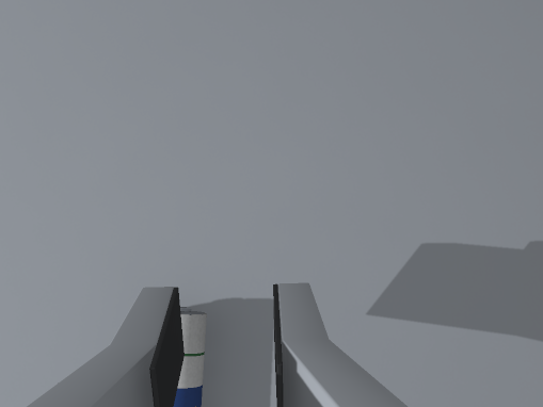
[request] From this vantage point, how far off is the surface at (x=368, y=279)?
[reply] approximately 17 centimeters
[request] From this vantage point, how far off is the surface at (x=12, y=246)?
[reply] approximately 18 centimeters
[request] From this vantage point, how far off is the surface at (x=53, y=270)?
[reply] approximately 18 centimeters
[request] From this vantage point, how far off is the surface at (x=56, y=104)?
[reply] approximately 18 centimeters
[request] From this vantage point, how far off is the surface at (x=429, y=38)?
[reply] approximately 18 centimeters
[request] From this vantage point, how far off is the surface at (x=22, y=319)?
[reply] approximately 18 centimeters
